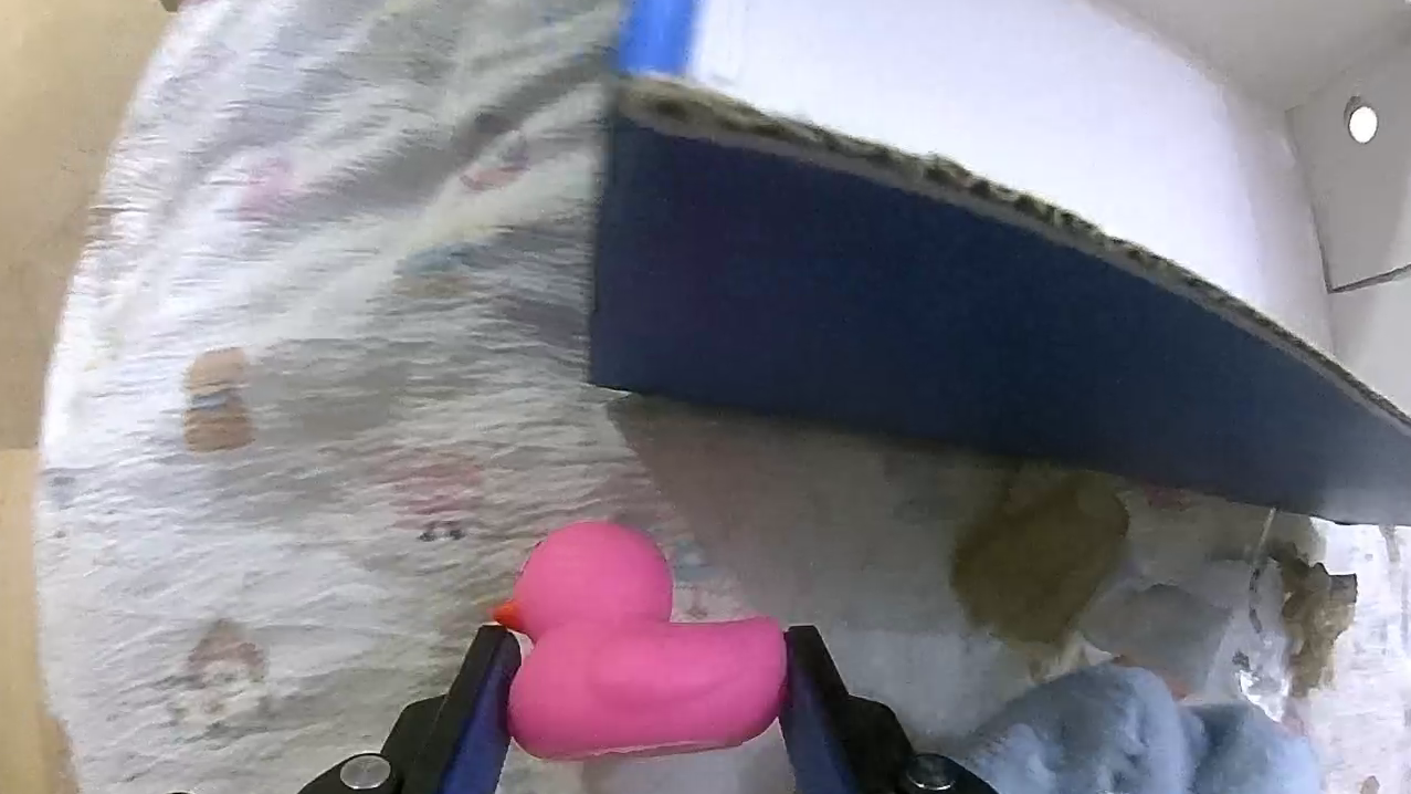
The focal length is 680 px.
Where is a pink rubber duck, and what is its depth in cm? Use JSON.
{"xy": [633, 660], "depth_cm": 9.7}
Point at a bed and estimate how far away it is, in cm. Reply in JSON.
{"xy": [301, 328], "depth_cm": 13.7}
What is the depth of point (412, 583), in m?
0.127
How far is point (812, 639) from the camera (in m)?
0.106
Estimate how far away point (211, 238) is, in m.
0.144
